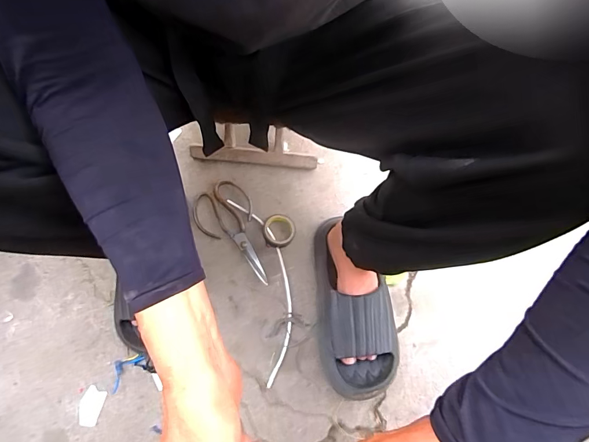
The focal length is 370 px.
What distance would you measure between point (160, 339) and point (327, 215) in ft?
1.540

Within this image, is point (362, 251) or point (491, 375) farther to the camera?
point (362, 251)

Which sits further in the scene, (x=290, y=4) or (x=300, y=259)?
(x=300, y=259)

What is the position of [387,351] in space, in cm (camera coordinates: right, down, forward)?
(14.0, 19.9, 55.7)

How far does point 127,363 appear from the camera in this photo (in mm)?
609

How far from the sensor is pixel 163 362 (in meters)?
0.260

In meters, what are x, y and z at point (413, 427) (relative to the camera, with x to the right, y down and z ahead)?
(0.080, 0.141, 0.249)

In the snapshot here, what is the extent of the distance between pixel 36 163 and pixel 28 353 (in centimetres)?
49.4

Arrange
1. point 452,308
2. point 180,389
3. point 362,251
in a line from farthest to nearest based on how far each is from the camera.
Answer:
1. point 452,308
2. point 362,251
3. point 180,389

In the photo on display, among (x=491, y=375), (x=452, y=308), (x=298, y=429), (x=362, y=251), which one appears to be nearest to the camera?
(x=491, y=375)

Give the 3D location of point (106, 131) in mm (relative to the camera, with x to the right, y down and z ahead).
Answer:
(-141, -66, 272)

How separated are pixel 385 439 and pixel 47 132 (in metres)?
0.326

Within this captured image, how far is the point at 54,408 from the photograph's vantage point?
1.926 feet

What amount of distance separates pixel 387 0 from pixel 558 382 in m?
0.342

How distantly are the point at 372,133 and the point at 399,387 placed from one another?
44.4 cm

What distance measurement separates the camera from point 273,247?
2.185 feet

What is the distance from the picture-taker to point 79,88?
0.259 metres

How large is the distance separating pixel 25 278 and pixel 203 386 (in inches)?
22.45

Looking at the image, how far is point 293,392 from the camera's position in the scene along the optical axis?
23.55 inches

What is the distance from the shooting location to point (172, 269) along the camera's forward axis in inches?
10.97

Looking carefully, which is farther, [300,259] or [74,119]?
[300,259]

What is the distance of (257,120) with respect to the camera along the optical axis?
46.4 centimetres

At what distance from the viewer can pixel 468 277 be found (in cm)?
63.3
